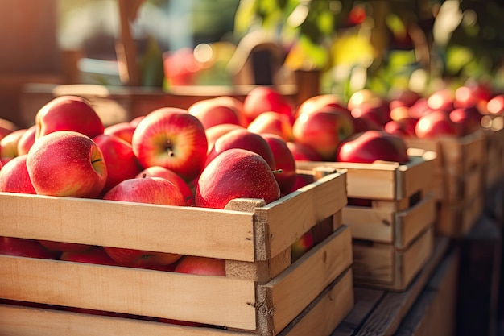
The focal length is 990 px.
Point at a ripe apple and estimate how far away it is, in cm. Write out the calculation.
Position in the image: (149, 197)
Endpoints: (138, 267), (149, 177)
Size in the image = √((149 − 138)² + (267 − 177)²) = 91 px
Physical size ≈ 8.7 cm
Distance = focal length × physical size ÷ size in the image = 990 × 8.7 ÷ 91 = 94.6 cm
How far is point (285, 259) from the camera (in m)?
0.94
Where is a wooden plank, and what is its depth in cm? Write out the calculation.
Position in the image: (307, 277)
Endpoints: (272, 321), (350, 234)
Size in the image = √((350 − 272)² + (321 − 234)²) = 117 px
Physical size ≈ 11.7 cm
Distance = focal length × physical size ÷ size in the image = 990 × 11.7 ÷ 117 = 99.0 cm
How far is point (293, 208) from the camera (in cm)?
94.9
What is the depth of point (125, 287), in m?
0.92
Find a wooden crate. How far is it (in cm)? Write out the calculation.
Position in the image: (388, 217)
Endpoints: (383, 162), (394, 289)
Size in the image = √((394 − 383)² + (289 − 162)²) = 127 px
Physical size ≈ 15.7 cm
Distance = focal length × physical size ÷ size in the image = 990 × 15.7 ÷ 127 = 122.4 cm
